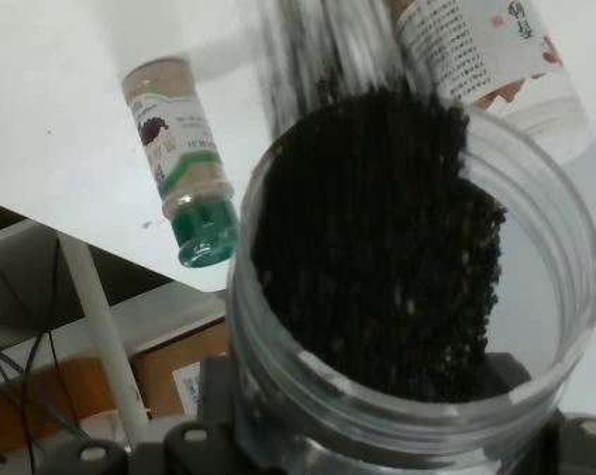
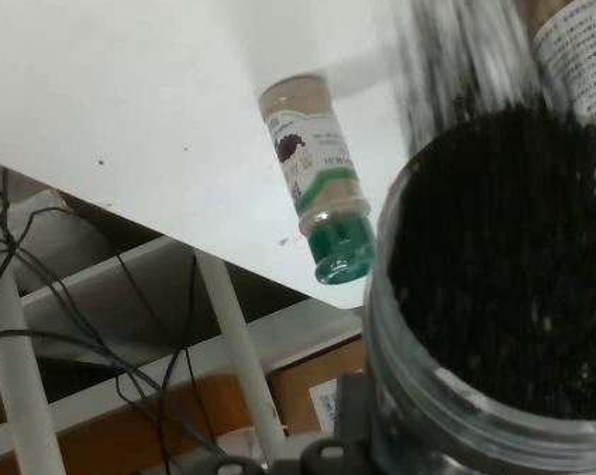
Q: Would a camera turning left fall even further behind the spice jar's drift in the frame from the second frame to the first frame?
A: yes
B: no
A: B: no
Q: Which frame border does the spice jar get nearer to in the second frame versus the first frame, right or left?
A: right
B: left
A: A: right
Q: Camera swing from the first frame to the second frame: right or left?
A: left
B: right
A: A: left
